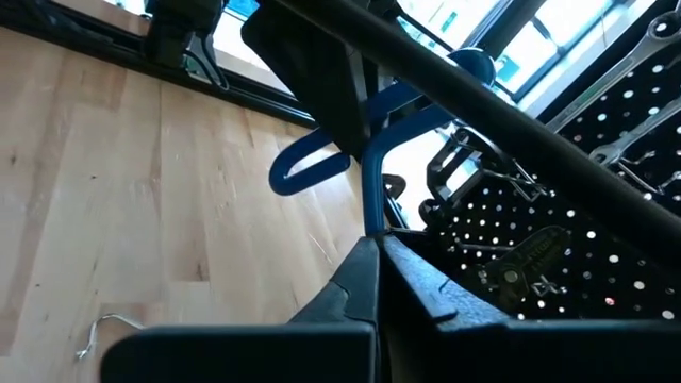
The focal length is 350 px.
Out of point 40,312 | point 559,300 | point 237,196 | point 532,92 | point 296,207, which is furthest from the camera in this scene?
point 532,92

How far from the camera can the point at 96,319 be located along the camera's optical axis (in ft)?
0.838

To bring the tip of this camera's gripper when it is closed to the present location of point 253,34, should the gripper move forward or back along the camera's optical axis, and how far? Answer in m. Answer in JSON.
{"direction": "forward", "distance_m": 0.041}

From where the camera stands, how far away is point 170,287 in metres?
0.304

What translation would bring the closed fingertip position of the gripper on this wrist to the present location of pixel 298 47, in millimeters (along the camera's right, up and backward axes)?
(-31, 81, -38)

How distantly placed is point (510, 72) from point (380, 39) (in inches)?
213.07

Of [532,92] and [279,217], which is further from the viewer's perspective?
[532,92]

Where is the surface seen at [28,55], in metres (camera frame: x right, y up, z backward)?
(-0.369, 0.158, -0.395)

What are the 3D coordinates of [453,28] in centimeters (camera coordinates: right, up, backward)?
(119.3, 184.0, -382.5)

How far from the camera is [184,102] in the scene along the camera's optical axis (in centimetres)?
50.4

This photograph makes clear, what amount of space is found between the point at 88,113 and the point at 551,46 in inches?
213.57

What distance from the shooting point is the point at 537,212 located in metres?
0.342

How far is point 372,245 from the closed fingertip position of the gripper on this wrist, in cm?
1.4

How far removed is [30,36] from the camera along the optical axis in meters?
0.419

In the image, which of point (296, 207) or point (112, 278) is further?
point (296, 207)

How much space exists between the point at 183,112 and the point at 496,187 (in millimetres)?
425

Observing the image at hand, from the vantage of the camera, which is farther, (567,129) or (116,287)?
(567,129)

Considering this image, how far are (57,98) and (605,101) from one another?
21.81 inches

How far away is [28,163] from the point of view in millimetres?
308

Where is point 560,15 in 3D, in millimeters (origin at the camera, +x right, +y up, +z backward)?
(2633, 2194, -4212)

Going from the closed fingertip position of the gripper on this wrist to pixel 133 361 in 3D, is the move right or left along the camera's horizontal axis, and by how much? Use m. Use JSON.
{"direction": "left", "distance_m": 0.033}

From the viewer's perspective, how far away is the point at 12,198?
281mm

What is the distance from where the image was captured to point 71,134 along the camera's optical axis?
0.356m

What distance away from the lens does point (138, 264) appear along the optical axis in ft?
0.991

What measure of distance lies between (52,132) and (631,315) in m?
0.557

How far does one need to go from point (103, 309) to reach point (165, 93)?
0.336 meters

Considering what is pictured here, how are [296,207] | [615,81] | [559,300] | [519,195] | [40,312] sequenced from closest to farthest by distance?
1. [40,312]
2. [615,81]
3. [559,300]
4. [519,195]
5. [296,207]
